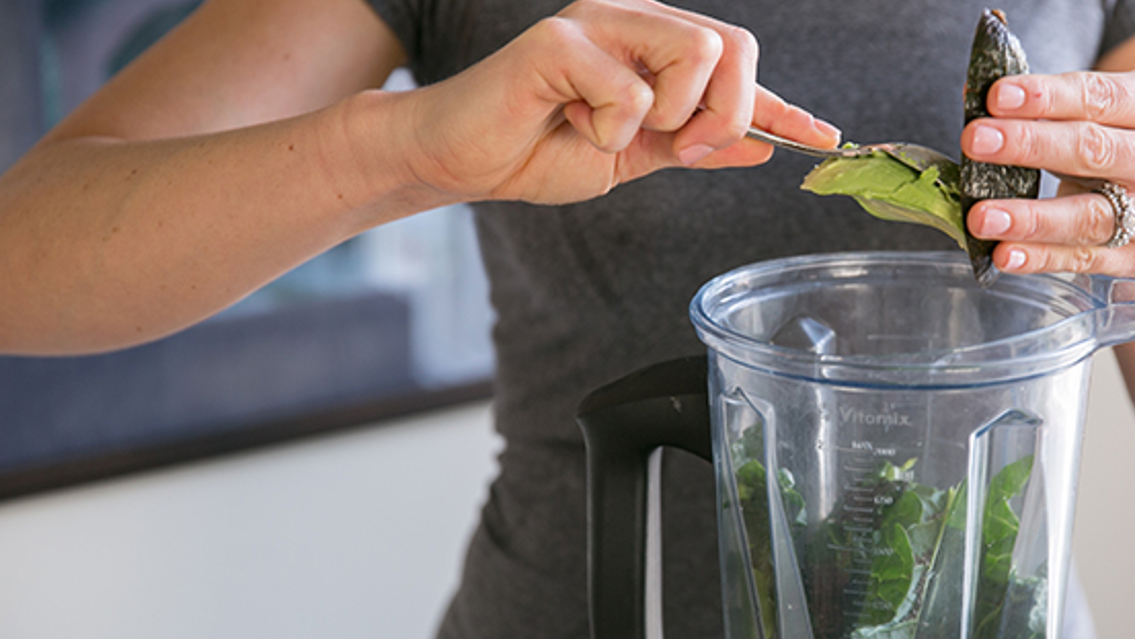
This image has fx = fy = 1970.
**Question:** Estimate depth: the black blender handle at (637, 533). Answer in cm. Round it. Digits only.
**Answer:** 77

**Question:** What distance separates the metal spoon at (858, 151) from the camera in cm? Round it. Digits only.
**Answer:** 74

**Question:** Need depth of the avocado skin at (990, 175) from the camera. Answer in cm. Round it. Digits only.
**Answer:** 72

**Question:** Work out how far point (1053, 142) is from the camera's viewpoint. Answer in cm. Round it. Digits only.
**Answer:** 71

